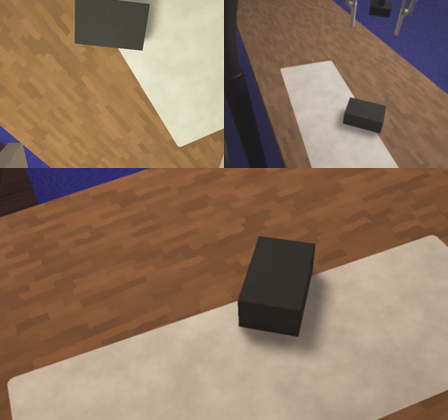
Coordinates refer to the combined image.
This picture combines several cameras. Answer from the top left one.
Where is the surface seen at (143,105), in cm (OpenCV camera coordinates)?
(7.3, 5.0, 41.8)

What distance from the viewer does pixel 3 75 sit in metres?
0.404

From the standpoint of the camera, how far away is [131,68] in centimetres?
38.3

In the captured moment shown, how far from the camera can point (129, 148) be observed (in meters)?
0.470

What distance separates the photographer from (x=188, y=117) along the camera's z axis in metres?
0.424

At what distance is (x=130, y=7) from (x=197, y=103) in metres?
0.265

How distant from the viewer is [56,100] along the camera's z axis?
42.2 centimetres

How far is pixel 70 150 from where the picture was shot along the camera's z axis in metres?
0.481

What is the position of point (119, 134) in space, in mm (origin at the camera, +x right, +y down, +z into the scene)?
(18, 125, 453)

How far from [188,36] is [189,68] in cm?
6.9

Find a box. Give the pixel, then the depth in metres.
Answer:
(111, 23), 0.302 metres

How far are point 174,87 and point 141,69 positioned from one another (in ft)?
0.279

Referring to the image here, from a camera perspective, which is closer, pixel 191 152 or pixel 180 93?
pixel 180 93

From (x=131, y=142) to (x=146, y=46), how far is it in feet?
0.808

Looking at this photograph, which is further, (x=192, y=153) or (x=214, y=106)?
(x=192, y=153)

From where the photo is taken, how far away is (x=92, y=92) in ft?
1.346

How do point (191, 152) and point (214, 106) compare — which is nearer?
point (214, 106)

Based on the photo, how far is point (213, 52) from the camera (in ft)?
1.186
